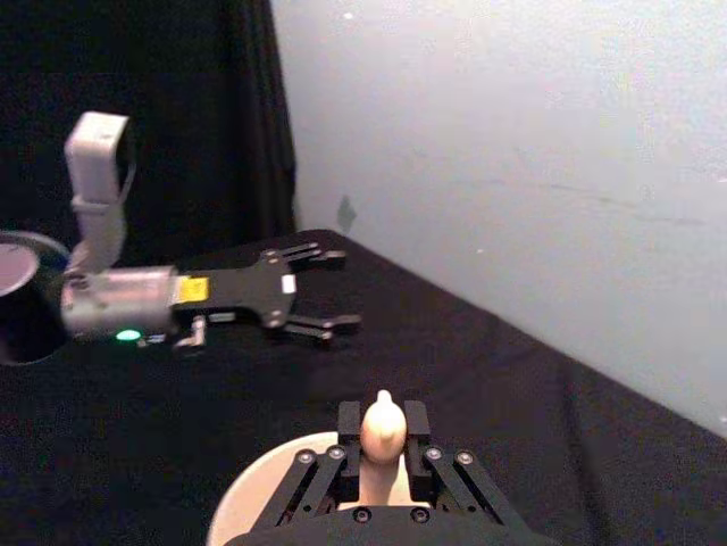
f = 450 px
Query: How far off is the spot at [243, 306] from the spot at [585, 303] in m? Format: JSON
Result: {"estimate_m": 0.345}
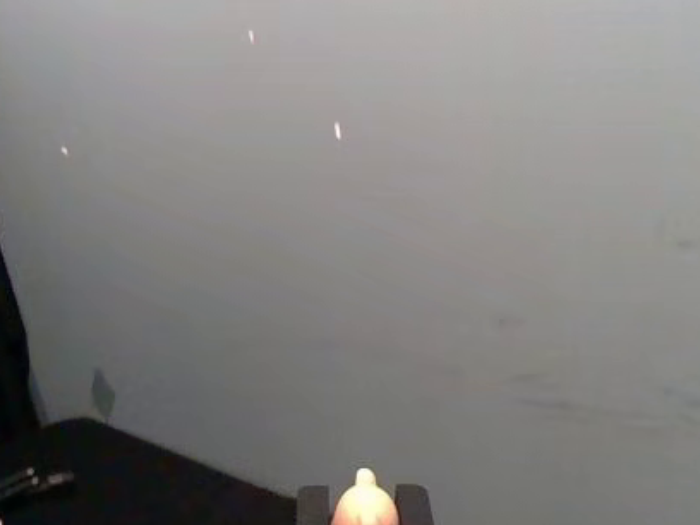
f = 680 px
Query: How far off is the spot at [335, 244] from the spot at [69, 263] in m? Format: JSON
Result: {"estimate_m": 0.469}
